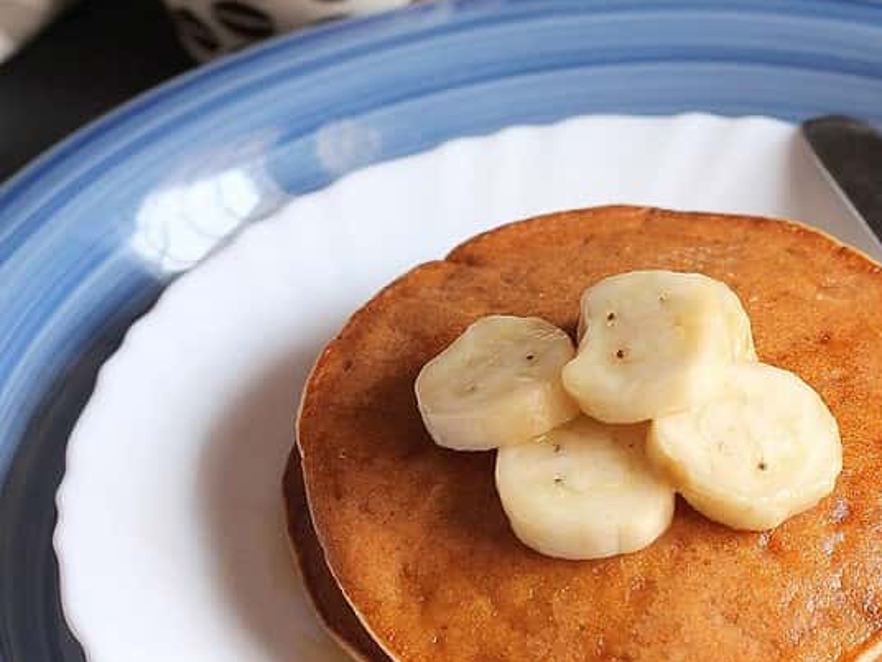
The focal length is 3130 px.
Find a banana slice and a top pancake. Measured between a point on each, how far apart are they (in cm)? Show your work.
Banana slice: at (751, 448), depth ≈ 53.5 cm
Top pancake: at (696, 572), depth ≈ 53.7 cm
Difference across the image ≈ 2.3 cm
Depth difference = 53.7 − 53.5 = 0.2 cm
Straight-line distance = √(difference across the image² + depth difference²) = √(2.3² + 0.2²) = 2.3 cm
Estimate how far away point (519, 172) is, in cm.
64.0
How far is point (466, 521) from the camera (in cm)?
54.9
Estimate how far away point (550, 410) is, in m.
0.54
